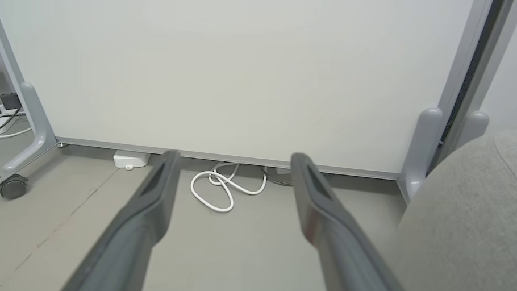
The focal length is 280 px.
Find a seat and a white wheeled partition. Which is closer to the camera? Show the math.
Seat: at (501, 227), depth ≈ 19.7 cm
White wheeled partition: at (229, 45), depth ≈ 54.3 cm
Compare the depths: 19.7 < 54.3
Closer to the camera: seat
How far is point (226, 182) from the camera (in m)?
0.723
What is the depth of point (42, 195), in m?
0.710
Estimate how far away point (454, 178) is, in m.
0.274
